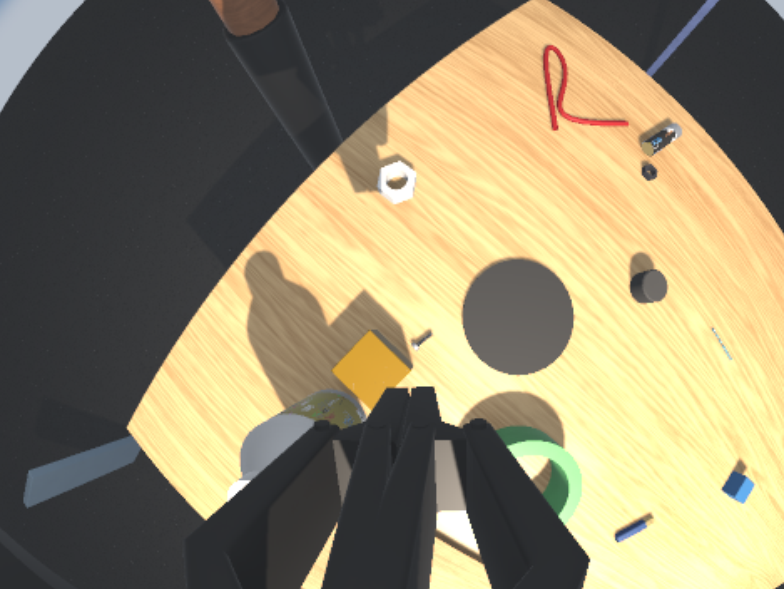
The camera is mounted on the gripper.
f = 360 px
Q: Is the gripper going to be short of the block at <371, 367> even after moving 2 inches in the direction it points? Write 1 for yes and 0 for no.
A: 1
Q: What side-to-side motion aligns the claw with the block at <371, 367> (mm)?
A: The arm's lateral step to align the jaws with the block at <371, 367> is 38 millimeters left.
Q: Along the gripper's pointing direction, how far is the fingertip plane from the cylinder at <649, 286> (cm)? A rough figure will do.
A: The gripper's remaining advance to be level with the cylinder at <649, 286> is 17 centimeters.
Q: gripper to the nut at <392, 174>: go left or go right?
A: In this image, the nut at <392, 174> sits on the gripper's left.
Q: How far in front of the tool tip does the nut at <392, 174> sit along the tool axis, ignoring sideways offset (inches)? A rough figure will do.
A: Projected onto the approach axis, the distance from the fingertips to the nut at <392, 174> comes to 8 inches.
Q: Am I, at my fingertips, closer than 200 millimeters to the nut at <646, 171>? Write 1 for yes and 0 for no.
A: 0
